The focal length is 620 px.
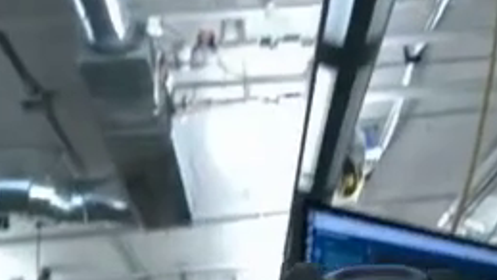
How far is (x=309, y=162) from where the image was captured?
114.49 inches

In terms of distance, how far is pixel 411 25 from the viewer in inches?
121.19

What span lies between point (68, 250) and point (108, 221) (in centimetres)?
71.9

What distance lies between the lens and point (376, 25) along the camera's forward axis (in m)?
1.970

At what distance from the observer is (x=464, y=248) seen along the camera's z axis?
2.764 feet

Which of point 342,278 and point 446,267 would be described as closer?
point 342,278

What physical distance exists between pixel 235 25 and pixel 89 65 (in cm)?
67.8

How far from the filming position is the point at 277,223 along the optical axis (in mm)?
4633

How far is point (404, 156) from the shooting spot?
13.186ft

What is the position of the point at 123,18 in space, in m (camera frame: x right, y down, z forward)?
(-0.497, -0.491, 2.642)

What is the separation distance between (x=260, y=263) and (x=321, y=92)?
305.4 cm

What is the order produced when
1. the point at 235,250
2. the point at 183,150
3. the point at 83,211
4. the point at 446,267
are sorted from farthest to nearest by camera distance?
the point at 235,250
the point at 83,211
the point at 183,150
the point at 446,267

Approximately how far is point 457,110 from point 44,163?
246.8 cm

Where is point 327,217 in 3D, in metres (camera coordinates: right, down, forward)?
(0.090, 0.088, 0.694)

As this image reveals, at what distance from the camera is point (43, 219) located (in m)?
3.983

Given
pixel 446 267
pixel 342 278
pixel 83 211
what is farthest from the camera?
pixel 83 211

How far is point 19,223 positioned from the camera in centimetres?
425.3

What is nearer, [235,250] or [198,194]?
[198,194]

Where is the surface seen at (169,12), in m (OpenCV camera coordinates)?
(-0.338, -0.560, 2.857)

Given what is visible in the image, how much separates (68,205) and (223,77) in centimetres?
140.1

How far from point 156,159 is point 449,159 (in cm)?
196.6

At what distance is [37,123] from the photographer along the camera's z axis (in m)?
3.474

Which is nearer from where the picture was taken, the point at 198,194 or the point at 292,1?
the point at 292,1
